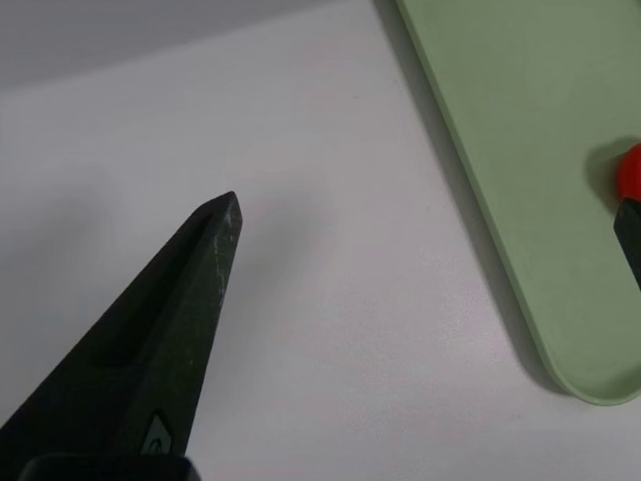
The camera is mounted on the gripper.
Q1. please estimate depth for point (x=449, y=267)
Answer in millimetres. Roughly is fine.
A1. Approximately 230 millimetres

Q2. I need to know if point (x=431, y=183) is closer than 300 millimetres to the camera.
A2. Yes

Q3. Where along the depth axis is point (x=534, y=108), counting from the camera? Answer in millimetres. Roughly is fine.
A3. Approximately 241 millimetres

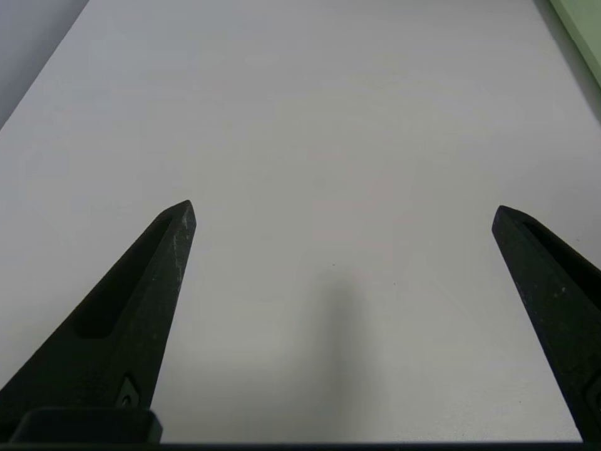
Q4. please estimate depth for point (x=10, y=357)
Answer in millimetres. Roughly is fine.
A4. Approximately 191 millimetres

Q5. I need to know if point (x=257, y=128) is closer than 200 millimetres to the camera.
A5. No

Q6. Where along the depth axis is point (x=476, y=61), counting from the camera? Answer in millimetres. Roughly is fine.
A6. Approximately 315 millimetres

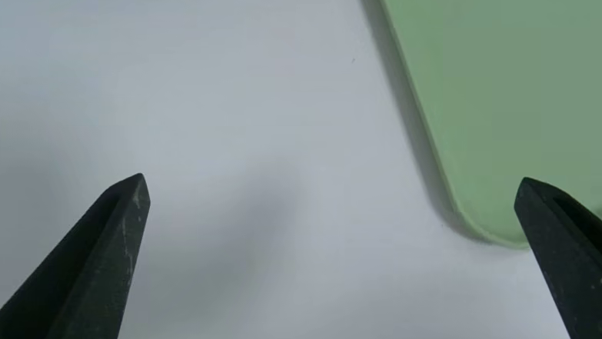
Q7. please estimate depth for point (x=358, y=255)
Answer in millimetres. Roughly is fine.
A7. Approximately 246 millimetres

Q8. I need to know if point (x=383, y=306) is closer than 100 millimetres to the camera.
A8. No

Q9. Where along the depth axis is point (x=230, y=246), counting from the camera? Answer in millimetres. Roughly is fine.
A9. Approximately 249 millimetres

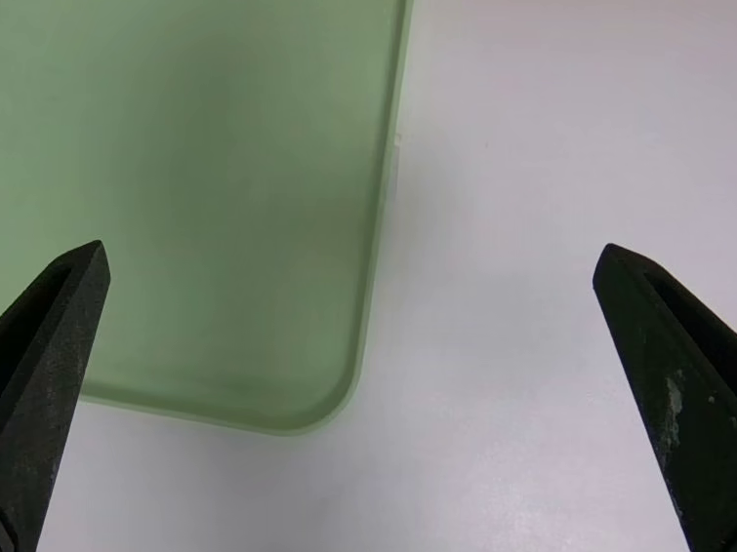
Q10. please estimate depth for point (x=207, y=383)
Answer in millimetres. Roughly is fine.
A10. Approximately 289 millimetres

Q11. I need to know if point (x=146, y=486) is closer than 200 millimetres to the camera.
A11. No

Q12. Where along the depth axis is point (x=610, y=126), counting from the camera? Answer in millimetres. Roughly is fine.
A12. Approximately 294 millimetres

